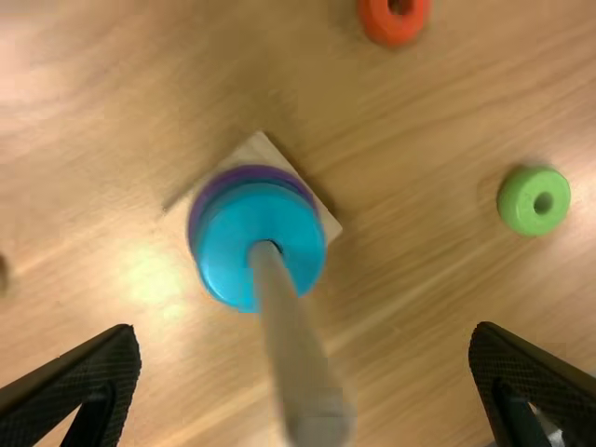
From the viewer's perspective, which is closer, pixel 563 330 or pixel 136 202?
pixel 136 202

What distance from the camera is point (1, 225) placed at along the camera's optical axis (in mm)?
214

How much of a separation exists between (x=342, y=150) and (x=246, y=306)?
0.417ft

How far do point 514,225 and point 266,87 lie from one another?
20.7cm

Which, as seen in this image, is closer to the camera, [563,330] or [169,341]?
[169,341]

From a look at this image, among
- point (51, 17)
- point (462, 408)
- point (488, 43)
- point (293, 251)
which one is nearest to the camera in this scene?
point (293, 251)

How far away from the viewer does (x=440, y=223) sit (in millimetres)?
277

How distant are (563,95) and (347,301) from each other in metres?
0.227

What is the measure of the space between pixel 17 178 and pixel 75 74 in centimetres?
6.9

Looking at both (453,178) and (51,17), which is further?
(453,178)

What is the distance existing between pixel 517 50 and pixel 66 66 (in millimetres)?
294

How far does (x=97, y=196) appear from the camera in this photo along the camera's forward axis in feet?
0.726

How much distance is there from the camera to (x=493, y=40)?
25.2 centimetres

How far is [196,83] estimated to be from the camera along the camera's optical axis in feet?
0.717

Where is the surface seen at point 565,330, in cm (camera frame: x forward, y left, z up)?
(33.1, -24.3, -10.0)

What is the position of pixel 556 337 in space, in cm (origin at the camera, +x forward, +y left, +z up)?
(33.1, -23.4, -10.6)

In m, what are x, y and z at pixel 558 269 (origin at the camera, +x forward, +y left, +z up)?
(0.313, -0.223, -0.042)

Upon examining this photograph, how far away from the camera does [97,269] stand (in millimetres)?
231

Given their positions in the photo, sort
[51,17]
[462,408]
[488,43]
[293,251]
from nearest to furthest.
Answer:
[293,251] → [51,17] → [488,43] → [462,408]

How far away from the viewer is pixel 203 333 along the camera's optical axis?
0.257 metres

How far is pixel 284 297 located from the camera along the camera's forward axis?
116 millimetres

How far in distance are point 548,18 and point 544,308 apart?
0.769 ft

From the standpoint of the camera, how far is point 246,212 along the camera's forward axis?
0.536 ft
